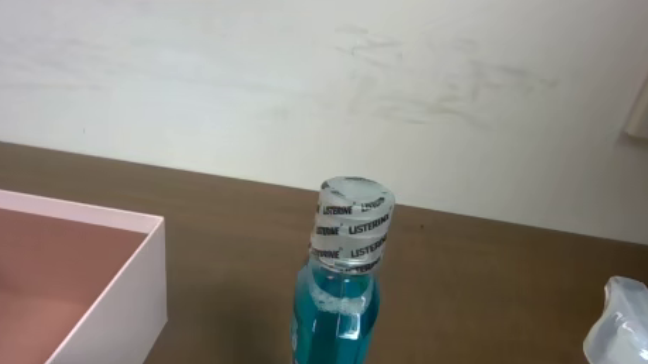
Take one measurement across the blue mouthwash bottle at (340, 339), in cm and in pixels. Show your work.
Real span ~ 3.3 cm
Edge pixels: (291, 332), (367, 344)
Span in pixels = sqrt((367 - 291)**2 + (344 - 332)**2) = 77 px
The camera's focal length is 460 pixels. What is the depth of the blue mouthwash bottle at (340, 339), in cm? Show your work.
Distance = focal length * real span / span in pixels = 460 * 3.3 / 77 = 19.7 cm
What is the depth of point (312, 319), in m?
0.19
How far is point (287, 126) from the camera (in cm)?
59.1
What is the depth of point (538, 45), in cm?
51.8
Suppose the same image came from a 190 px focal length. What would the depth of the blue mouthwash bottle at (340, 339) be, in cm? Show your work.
Distance = focal length * real span / span in pixels = 190 * 3.3 / 77 = 8.1 cm
